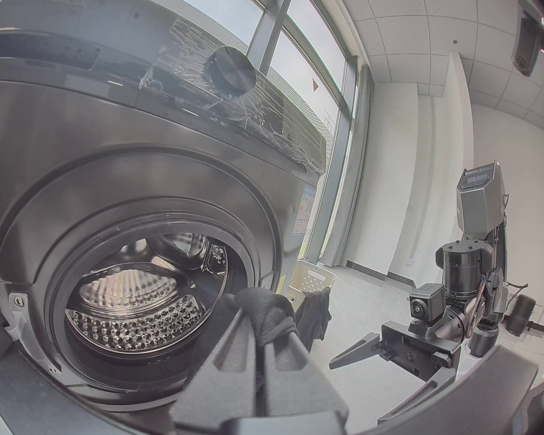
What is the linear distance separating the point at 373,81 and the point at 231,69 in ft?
11.438

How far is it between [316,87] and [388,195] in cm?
162.9

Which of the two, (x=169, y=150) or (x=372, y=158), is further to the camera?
(x=372, y=158)

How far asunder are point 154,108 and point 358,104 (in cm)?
270.9

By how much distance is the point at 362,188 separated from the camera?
7.558 ft

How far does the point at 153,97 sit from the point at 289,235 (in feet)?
1.048

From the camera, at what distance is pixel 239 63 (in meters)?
0.157

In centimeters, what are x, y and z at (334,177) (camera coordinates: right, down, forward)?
(68.7, -43.9, 185.6)

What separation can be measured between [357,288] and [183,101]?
206.6 cm

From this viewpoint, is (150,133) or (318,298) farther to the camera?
(318,298)

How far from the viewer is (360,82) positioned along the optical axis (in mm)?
1990

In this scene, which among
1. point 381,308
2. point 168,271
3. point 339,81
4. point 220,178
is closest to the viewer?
point 220,178

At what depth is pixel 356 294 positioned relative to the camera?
5.118 ft

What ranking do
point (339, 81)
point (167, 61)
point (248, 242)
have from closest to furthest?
1. point (167, 61)
2. point (248, 242)
3. point (339, 81)

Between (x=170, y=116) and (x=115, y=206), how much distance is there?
0.323ft

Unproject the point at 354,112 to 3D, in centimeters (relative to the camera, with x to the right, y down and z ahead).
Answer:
(113.0, -138.3, 201.6)

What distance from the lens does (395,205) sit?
206.1 cm

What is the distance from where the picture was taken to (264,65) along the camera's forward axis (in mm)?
764

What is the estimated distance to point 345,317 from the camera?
3.711 feet

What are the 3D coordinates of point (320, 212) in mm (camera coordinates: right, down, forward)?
(539, -49, 1923)

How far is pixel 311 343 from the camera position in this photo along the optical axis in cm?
64.3

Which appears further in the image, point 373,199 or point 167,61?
point 373,199

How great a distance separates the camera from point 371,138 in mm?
2245
